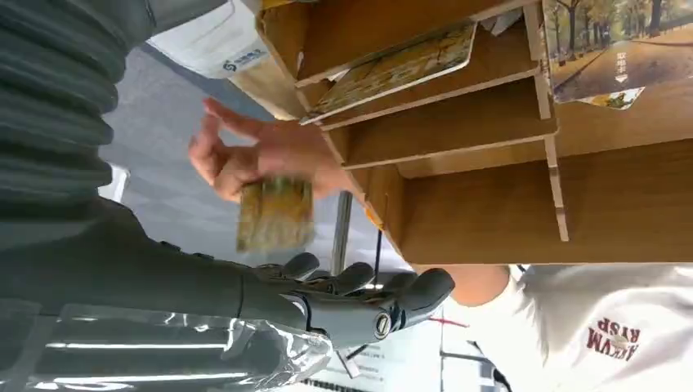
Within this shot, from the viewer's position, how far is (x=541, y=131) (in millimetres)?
120

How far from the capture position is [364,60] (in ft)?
0.406

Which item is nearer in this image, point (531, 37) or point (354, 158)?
point (531, 37)

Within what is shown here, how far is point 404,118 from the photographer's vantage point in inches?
6.28

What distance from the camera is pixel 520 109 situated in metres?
0.129

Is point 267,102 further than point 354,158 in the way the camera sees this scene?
Yes

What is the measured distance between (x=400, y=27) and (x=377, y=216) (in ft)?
0.327

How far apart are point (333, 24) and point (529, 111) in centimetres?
8.2

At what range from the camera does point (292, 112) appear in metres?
0.324

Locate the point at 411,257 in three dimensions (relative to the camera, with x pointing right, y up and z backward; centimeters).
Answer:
(3.7, -3.4, -20.3)

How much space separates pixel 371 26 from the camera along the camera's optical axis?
0.126 meters

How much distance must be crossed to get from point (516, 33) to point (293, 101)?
226 millimetres

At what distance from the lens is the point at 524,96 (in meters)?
0.130

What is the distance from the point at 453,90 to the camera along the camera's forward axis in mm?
119

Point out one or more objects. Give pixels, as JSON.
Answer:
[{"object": "card", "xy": [276, 213]}]

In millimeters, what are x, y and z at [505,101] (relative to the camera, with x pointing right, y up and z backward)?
(60, 37, -134)

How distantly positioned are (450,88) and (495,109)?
26 millimetres

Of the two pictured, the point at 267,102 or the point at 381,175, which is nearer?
the point at 381,175
